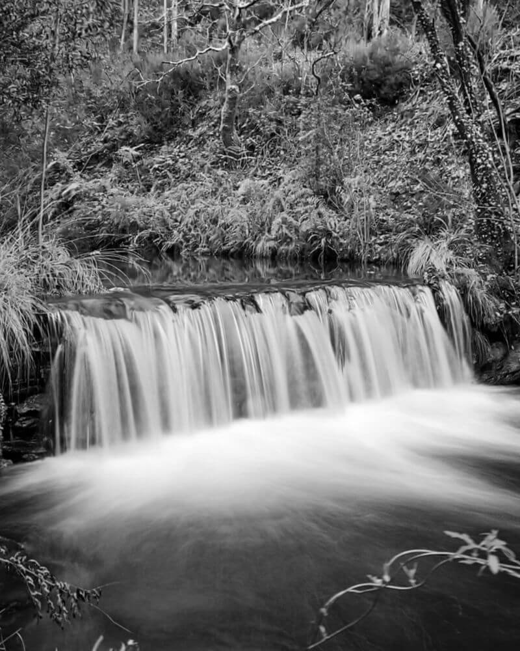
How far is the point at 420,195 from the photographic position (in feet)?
31.1

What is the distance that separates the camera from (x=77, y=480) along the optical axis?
3.96 metres

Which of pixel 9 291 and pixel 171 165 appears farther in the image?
pixel 171 165

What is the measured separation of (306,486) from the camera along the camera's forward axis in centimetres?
389

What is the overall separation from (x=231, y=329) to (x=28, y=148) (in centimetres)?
644

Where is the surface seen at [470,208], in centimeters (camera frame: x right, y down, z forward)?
(320, -177, 817)

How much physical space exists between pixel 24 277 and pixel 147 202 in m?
7.70

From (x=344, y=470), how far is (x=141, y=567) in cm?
182

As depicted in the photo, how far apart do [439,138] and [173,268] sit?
573 cm

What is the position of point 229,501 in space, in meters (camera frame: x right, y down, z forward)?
(-0.21, 1.19, 3.64)

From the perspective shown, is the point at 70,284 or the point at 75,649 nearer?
the point at 75,649

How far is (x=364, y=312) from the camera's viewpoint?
19.8 feet

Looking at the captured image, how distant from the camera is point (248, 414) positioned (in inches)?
203

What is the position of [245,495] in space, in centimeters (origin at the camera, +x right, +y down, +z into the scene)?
(-10, 118, 374)

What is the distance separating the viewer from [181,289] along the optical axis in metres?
6.22

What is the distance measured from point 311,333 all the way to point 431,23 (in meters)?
4.11

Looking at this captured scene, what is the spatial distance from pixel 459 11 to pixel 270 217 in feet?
16.5

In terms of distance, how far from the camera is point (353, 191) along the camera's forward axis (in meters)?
9.48

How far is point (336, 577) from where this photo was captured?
2.73 metres

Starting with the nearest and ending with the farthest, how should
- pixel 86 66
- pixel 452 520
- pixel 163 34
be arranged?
pixel 452 520 → pixel 86 66 → pixel 163 34

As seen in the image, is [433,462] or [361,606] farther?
[433,462]

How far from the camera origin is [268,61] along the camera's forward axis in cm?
1484

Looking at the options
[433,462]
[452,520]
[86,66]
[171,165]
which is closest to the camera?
[452,520]
